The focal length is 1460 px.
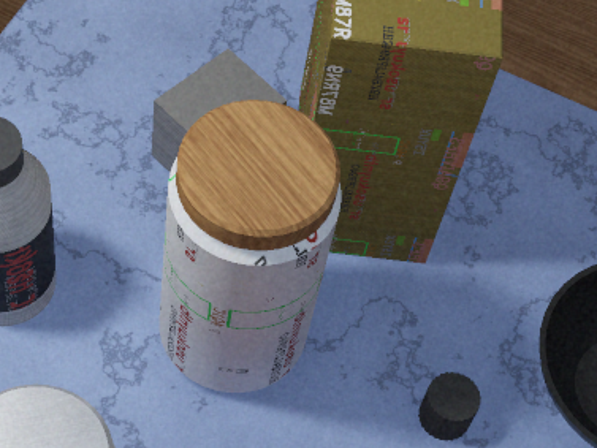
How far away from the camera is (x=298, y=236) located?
0.585 meters

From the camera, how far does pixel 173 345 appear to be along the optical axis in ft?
2.244

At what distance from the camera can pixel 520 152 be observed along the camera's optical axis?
79.4cm

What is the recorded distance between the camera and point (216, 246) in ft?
1.935

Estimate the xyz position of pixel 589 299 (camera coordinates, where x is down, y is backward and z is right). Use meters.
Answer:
(0.037, -0.726, 0.143)

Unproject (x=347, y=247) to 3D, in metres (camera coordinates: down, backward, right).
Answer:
(0.012, -0.742, 0.025)

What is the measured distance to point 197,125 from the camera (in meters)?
0.599

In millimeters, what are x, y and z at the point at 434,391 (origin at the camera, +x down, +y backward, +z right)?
(79, -687, 64)

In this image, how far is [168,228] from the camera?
61.8 cm

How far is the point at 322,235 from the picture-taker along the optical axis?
60.0 centimetres

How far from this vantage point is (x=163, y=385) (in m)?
0.699

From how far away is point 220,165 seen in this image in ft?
1.935
